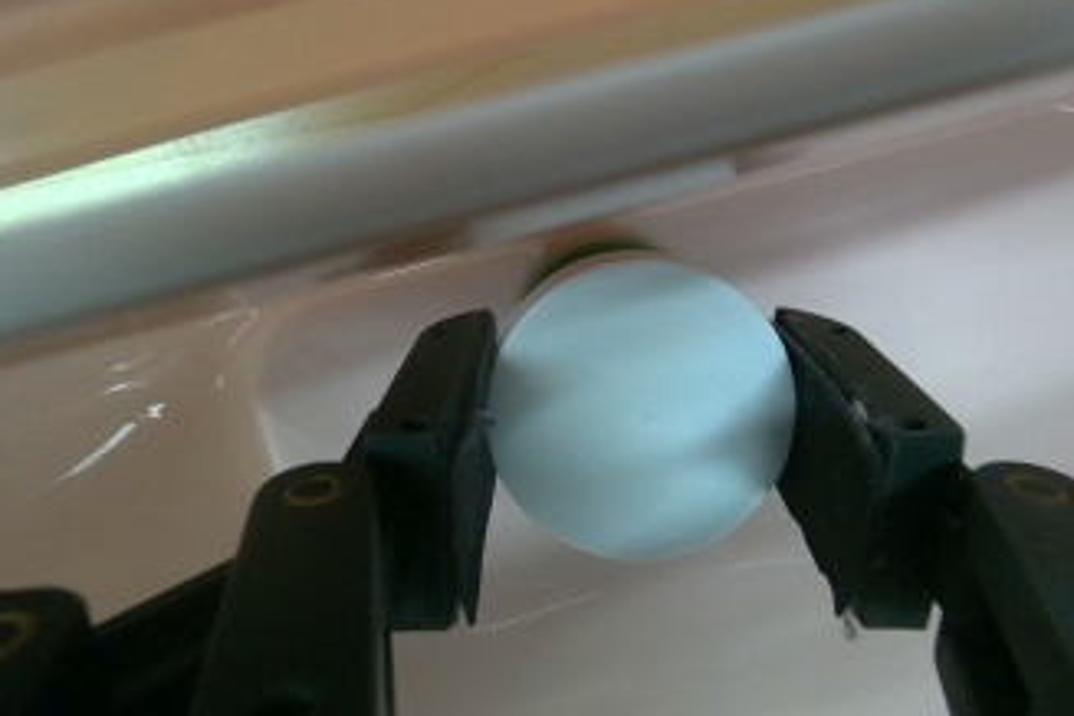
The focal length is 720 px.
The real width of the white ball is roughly 3.8 centimeters.
